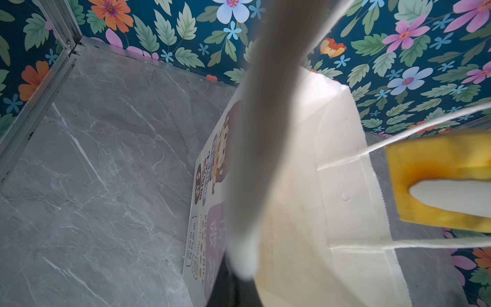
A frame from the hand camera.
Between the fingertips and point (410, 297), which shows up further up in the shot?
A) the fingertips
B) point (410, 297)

A)

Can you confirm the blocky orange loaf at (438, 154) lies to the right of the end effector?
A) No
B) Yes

B)

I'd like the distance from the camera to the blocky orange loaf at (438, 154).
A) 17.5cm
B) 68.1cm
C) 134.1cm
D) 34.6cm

A)

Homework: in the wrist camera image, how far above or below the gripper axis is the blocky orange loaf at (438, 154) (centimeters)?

up: 0.9cm

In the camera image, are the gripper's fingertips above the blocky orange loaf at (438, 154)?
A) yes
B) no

B)

